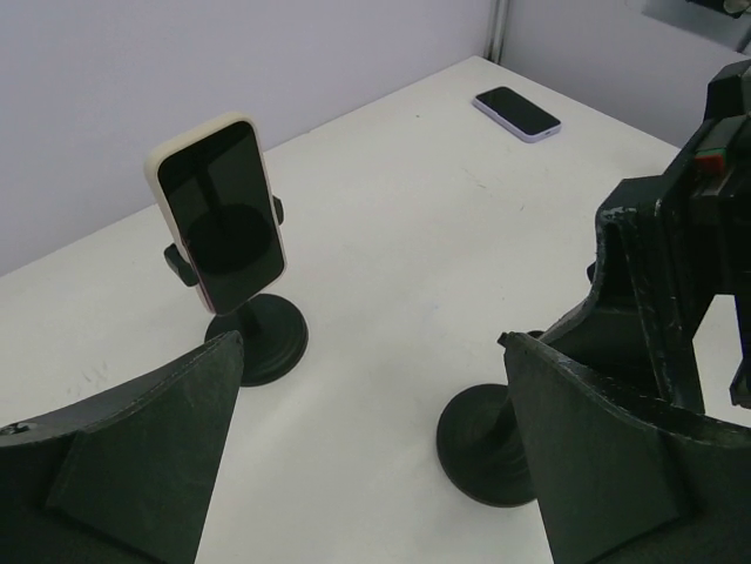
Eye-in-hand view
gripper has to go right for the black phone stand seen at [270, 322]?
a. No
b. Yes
a
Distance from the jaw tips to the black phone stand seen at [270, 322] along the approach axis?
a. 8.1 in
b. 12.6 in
a
